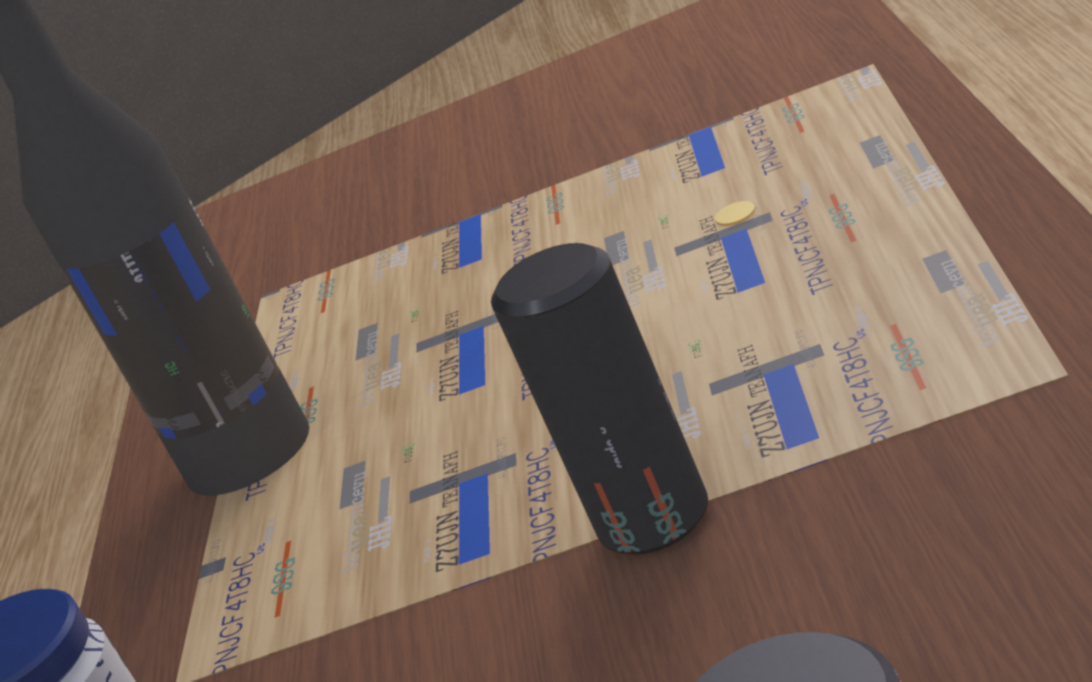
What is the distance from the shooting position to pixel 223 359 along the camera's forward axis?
0.94 metres

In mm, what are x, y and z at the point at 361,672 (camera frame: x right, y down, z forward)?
(-82, 146, 787)

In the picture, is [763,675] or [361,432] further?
[361,432]

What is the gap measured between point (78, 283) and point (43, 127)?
84 mm

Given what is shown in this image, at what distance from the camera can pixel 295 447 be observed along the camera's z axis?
984 millimetres

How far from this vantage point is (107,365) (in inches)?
112.11

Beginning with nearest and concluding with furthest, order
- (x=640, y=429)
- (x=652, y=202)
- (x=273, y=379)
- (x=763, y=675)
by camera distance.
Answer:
(x=763, y=675), (x=640, y=429), (x=273, y=379), (x=652, y=202)

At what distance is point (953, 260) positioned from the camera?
0.89 metres

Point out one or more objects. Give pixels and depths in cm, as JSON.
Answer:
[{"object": "coin", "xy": [734, 213], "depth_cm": 102.6}]

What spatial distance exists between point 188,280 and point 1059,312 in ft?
1.43

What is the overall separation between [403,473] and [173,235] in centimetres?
17.0

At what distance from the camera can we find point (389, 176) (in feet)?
4.26

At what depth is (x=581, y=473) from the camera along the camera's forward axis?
2.500ft

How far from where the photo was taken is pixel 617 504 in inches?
30.04

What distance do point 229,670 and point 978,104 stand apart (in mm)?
533

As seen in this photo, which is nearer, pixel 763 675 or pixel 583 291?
pixel 763 675

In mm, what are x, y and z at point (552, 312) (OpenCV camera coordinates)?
(3, -12, 717)

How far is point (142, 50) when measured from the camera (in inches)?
127.03
